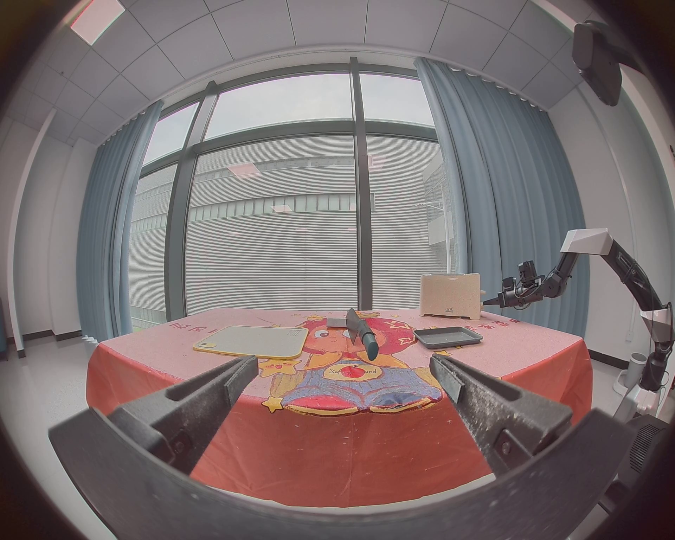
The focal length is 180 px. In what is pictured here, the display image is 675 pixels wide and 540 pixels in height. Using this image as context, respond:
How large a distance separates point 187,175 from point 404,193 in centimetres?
178.5

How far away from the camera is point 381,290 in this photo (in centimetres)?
117.1

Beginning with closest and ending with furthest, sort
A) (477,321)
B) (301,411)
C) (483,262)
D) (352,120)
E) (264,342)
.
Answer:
(301,411) → (264,342) → (477,321) → (483,262) → (352,120)

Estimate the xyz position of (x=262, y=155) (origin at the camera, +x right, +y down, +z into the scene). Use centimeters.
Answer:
(-61.1, -88.8, 124.0)

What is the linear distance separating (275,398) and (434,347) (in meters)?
0.332

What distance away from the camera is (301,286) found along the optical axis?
1.226 m

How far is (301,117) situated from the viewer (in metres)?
1.242

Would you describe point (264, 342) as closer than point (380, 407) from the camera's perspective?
No

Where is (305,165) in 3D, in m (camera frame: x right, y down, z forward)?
(-0.252, -0.759, 1.234)

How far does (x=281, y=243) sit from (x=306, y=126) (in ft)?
3.067

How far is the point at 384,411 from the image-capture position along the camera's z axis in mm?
193

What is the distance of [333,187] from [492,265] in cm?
113.3

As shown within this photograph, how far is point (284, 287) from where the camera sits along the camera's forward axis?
1.228 meters

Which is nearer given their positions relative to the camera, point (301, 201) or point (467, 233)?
point (467, 233)

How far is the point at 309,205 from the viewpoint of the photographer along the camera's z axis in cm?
123.1

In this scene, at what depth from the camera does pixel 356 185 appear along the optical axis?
1173 millimetres

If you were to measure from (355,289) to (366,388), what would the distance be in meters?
0.985

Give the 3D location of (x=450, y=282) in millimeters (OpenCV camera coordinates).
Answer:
(400, 53, 595)

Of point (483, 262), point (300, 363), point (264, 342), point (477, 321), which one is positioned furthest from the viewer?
point (483, 262)

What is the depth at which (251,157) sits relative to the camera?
1242 mm

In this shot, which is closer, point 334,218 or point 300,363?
point 300,363

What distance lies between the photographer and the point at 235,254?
1.240 m

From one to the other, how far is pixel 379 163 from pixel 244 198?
103.5cm
